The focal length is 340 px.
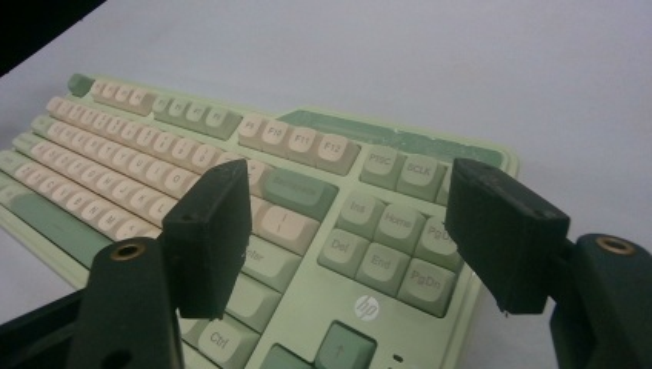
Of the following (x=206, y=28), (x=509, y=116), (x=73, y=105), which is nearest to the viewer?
(x=509, y=116)

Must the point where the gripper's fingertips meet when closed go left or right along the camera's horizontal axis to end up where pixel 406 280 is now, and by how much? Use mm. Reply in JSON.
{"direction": "right", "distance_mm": 23}

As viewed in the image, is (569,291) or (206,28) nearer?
(569,291)

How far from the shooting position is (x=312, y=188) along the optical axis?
164 mm

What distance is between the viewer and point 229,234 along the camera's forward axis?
0.083 meters

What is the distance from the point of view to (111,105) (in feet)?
0.871

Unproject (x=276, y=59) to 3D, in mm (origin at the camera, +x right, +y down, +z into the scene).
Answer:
(-45, -114, 304)

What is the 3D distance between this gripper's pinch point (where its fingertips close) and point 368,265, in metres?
0.038

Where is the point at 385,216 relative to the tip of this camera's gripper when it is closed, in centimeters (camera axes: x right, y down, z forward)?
(1.7, 0.7, 3.3)

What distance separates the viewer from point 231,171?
0.307 ft

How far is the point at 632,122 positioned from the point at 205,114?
0.813ft

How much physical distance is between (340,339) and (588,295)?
92mm

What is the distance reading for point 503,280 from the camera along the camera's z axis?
0.247 ft

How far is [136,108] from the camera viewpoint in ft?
0.813

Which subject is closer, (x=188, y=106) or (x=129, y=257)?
(x=129, y=257)

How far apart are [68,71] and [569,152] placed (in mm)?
505

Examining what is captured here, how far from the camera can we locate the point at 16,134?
13.33 inches

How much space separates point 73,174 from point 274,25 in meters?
0.227

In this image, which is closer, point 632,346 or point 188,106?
point 632,346

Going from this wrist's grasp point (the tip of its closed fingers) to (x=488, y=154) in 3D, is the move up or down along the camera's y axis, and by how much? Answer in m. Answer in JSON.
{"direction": "up", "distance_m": 0.021}

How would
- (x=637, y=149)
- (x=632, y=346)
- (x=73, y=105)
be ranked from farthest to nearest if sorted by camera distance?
(x=73, y=105) > (x=637, y=149) > (x=632, y=346)

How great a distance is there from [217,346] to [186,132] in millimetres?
141

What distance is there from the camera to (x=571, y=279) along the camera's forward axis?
6.5 centimetres

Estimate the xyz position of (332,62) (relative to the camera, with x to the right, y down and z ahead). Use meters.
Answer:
(0.006, -0.102, 0.279)

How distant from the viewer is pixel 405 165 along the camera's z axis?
0.504 ft

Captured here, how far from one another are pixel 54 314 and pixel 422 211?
0.127m

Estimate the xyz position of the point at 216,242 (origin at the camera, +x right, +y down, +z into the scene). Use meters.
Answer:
(-0.024, 0.013, 0.074)
